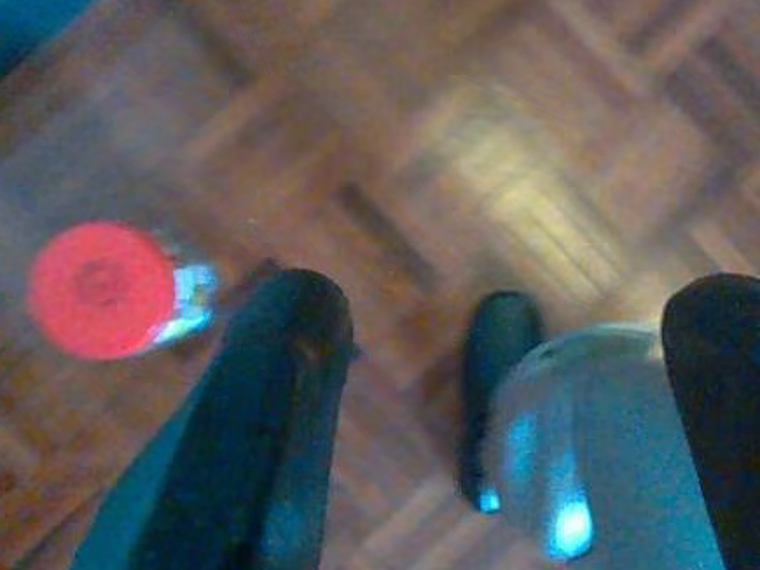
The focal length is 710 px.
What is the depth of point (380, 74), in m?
0.642
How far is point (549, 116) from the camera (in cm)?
65.1
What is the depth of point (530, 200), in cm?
65.7
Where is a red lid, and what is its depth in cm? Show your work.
Pixel: (100, 301)
Opposite edges: (28, 291), (173, 291)
Size in pixels = 173 - 28 = 145 px
Actual size ≈ 9.7 cm
Distance = focal length · actual size / size in pixels = 710 · 9.7 / 145 = 47.5 cm
